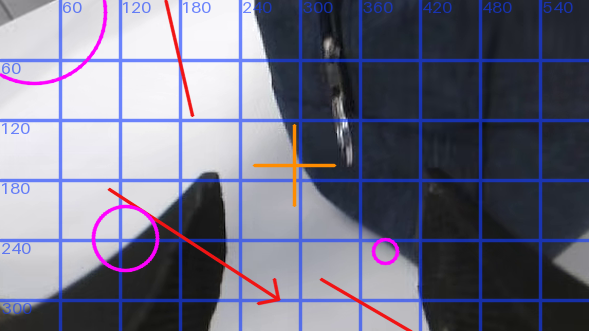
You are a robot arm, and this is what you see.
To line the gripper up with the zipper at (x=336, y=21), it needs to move 0.008 metres to the right.
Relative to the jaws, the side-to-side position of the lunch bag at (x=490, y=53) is 0.051 metres to the right.
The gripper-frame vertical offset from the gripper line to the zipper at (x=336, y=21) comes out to 0.022 metres up.
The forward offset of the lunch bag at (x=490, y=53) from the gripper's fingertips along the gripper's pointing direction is 0.042 metres.
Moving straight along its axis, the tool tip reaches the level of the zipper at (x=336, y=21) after 0.075 metres.
